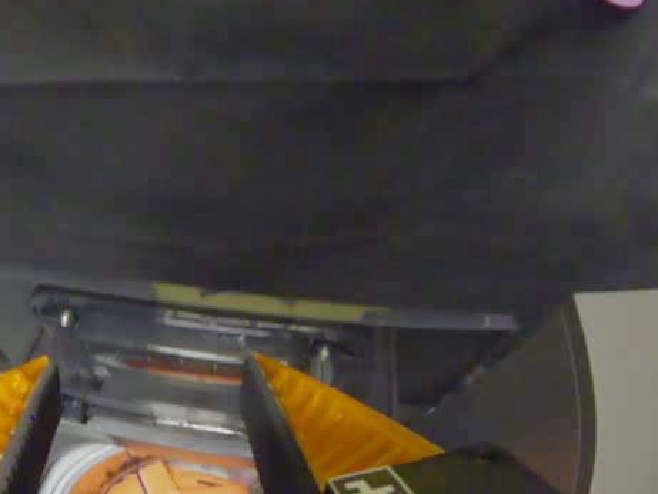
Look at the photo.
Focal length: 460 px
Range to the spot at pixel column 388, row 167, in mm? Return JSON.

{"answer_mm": 604}

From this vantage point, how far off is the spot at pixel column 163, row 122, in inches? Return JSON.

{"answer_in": 19.2}

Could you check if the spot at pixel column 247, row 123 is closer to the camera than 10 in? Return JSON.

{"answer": false}

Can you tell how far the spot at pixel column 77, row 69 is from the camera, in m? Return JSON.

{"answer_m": 0.405}

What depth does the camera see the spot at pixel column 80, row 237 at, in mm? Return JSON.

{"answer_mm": 663}

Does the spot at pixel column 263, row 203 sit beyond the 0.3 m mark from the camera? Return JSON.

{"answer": true}

